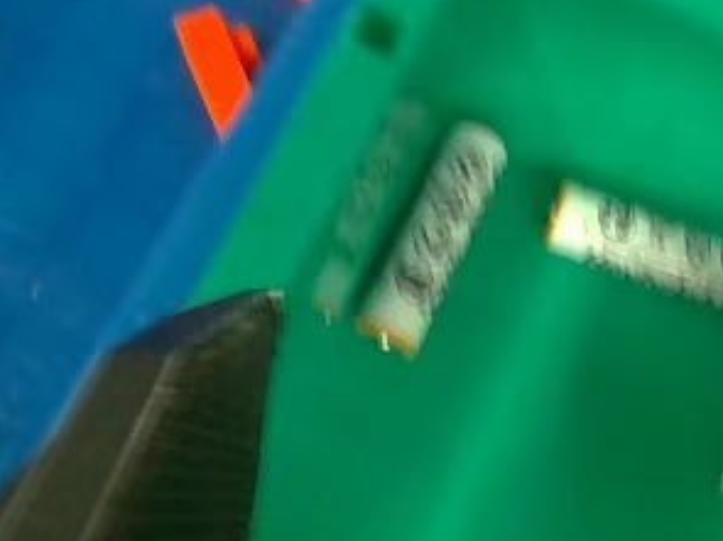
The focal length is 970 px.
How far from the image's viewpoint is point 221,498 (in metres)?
0.08

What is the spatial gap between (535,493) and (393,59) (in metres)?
0.10

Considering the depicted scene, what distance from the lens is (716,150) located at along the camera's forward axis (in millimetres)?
178

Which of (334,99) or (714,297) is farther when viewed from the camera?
(714,297)

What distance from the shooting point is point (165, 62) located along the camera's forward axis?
0.709ft

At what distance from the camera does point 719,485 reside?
0.656 feet

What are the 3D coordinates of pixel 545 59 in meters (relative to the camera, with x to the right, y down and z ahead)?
(0.034, -0.039, 0.175)

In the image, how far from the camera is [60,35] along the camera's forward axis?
21.6 cm

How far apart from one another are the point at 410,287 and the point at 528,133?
0.04 m

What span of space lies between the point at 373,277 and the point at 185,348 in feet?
0.39

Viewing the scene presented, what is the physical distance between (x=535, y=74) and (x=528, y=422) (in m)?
0.07

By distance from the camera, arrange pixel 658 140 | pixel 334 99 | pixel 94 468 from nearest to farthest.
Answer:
pixel 94 468 < pixel 334 99 < pixel 658 140

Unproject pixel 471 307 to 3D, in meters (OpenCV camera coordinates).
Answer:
(0.024, 0.008, 0.208)

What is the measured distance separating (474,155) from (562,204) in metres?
0.02

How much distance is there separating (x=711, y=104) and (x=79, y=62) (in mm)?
133

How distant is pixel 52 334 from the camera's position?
203 mm

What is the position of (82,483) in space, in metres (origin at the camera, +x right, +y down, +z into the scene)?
(-0.018, 0.014, 0.065)

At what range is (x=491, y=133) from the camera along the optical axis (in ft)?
0.66

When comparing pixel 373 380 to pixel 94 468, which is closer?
pixel 94 468

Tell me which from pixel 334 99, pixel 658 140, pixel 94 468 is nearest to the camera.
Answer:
pixel 94 468

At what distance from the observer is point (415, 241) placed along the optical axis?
7.75 inches

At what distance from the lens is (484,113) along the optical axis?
7.77 inches
